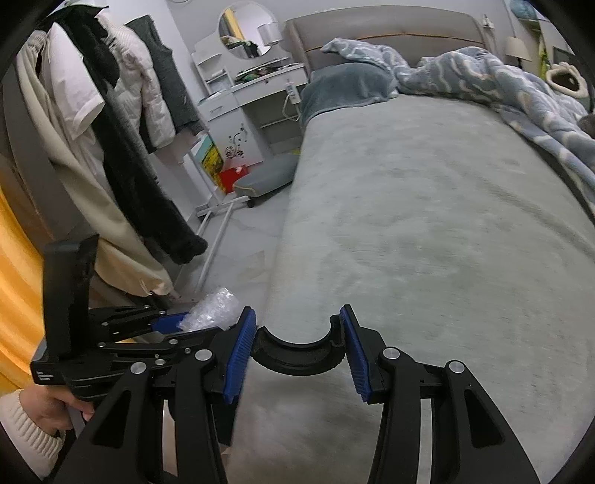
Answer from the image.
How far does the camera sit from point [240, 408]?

Roughly 0.155 m.

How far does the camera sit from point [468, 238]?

Roughly 0.177 m.

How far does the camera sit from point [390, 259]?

Roughly 0.197 m.

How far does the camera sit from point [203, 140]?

Roughly 1.342 m.

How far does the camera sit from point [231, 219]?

Roughly 1.262 m.

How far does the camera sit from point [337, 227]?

Roughly 0.256 m.

